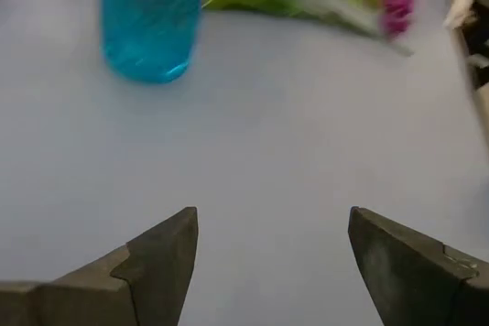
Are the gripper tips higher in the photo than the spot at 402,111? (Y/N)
N
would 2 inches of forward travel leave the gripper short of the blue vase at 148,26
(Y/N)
Y
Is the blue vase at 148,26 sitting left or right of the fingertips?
left
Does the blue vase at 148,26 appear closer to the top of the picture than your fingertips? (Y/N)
Y
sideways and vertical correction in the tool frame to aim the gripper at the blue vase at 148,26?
2.7 inches to the left; 2.9 inches up
